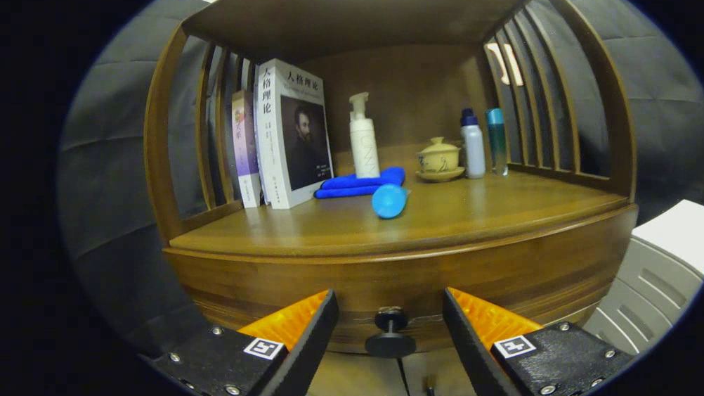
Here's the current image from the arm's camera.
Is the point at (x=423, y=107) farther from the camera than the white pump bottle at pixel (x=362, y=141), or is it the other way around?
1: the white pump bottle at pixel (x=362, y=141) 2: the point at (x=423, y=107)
2
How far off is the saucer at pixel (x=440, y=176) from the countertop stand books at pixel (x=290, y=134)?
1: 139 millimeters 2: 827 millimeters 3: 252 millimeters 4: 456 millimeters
3
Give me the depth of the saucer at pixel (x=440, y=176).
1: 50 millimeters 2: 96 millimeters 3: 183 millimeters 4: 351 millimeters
4
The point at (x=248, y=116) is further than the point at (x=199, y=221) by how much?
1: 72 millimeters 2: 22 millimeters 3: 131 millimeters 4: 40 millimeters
1
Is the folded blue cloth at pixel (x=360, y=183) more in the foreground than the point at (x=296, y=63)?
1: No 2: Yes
2
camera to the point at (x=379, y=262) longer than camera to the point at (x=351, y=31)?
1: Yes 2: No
2
